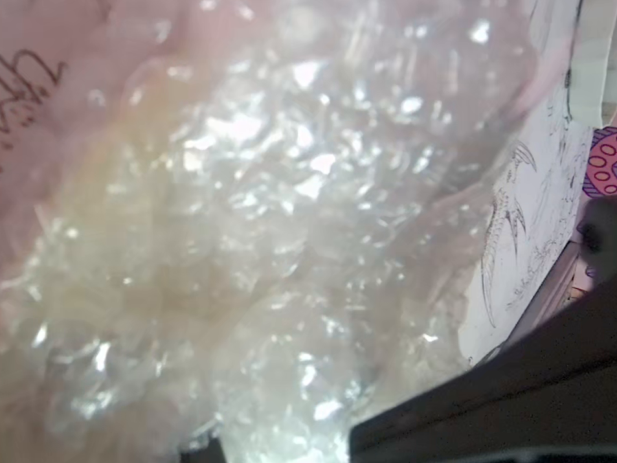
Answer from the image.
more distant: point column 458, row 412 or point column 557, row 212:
point column 557, row 212
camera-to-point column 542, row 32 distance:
27.9 cm
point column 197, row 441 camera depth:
8.4 cm
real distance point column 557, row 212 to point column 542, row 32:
21.9 cm
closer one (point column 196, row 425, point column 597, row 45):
point column 196, row 425
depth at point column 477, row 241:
27.1 cm
